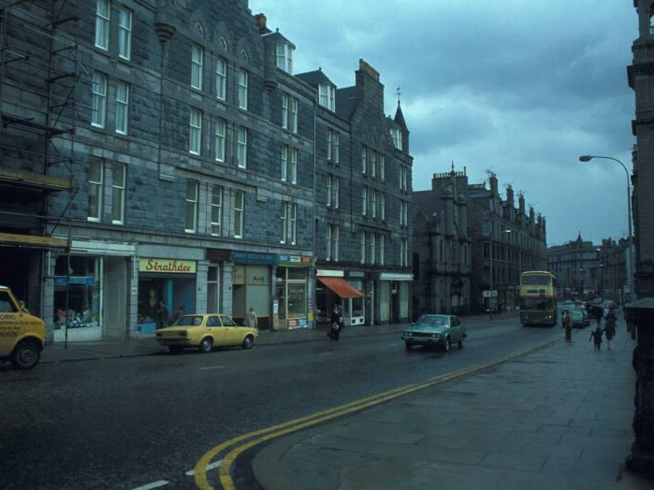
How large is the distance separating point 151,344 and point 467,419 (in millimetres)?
16899

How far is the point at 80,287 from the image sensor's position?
23001 millimetres

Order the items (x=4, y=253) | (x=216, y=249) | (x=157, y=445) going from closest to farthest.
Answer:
(x=157, y=445) < (x=4, y=253) < (x=216, y=249)

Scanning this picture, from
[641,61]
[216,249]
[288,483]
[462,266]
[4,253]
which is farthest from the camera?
[462,266]

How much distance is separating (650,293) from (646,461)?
34.1 meters

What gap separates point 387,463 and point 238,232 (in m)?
25.9

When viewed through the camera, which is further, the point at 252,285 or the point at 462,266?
the point at 462,266

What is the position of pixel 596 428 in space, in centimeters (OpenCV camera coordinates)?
(407, 277, 852)

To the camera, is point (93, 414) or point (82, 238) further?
point (82, 238)

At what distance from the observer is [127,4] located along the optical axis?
987 inches

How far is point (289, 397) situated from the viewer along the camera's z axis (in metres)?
11.4

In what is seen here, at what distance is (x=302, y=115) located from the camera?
3802 cm

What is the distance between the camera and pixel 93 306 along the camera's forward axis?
23.6 m

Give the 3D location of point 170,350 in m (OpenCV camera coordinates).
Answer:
(-5.81, 3.92, 21.23)

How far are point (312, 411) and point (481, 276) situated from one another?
70106 mm

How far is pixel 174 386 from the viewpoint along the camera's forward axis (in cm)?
1245

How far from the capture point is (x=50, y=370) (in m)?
14.7

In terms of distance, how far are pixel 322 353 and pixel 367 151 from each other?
28.0 m

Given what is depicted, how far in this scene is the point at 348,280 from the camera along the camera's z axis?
4333cm

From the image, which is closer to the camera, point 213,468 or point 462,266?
point 213,468

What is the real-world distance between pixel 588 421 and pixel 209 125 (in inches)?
967

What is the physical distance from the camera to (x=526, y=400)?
36.3 ft

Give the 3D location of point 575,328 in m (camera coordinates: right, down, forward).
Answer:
(19.76, 6.65, 44.85)
